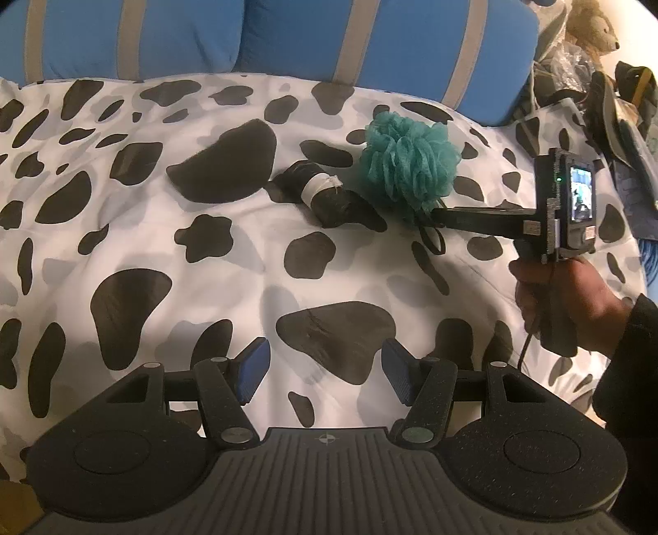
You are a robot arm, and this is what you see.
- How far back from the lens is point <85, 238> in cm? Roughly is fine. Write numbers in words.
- Twenty-four centimetres.
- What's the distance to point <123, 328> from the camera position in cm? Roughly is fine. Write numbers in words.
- Twenty-one centimetres.
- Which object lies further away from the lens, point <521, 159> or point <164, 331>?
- Point <521, 159>.
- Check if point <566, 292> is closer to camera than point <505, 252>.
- Yes.
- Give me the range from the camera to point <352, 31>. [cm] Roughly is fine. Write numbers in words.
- Thirty-nine centimetres.
